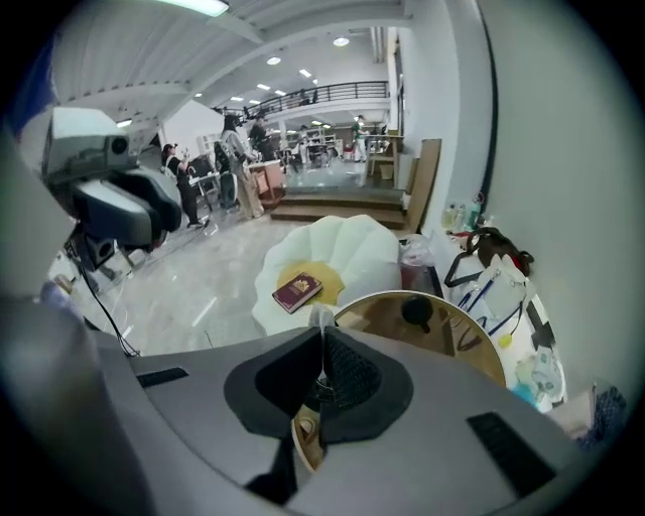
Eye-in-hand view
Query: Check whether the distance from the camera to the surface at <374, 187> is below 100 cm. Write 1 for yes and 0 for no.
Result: 0
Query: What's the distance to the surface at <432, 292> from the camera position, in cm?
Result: 99 cm.
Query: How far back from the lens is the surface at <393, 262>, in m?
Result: 0.64 m.
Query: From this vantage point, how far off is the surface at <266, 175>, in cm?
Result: 207 cm.
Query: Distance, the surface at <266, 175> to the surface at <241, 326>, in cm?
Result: 206 cm.
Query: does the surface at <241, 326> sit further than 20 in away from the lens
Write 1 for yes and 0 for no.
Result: 1
